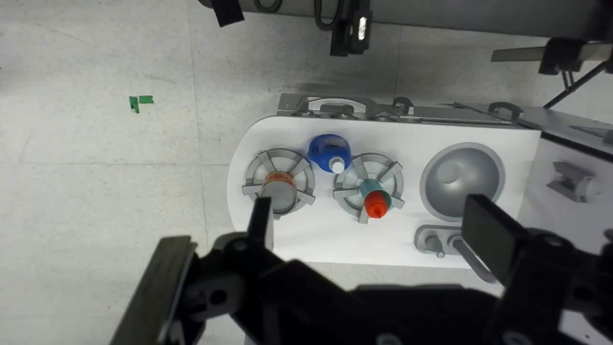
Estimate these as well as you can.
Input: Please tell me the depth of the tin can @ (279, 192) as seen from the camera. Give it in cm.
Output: approx. 61.9 centimetres
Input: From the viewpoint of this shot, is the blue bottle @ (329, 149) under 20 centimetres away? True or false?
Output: false
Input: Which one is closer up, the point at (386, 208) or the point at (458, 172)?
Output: the point at (386, 208)
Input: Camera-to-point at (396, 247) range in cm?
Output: approx. 75.1 centimetres
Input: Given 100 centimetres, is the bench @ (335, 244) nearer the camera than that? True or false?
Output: true
